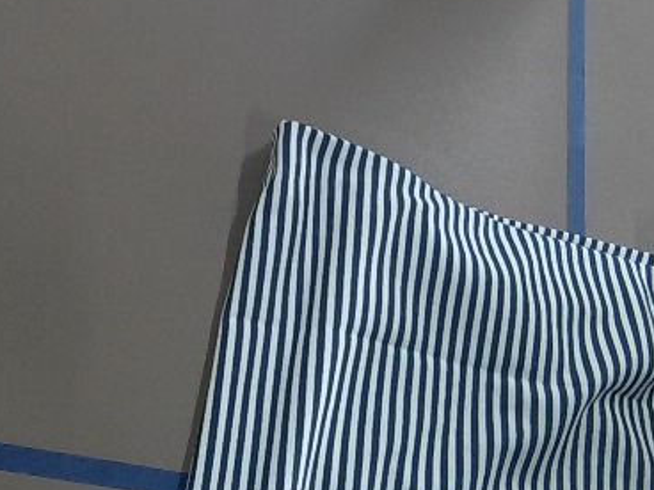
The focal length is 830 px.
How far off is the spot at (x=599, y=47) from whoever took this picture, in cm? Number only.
45.6
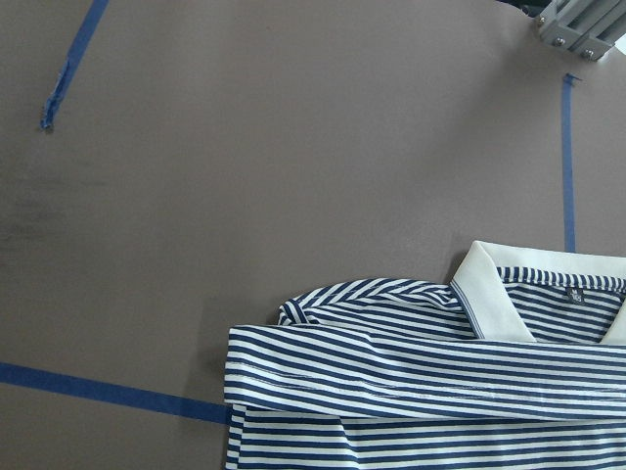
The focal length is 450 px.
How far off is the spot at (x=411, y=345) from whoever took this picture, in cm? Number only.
29.0
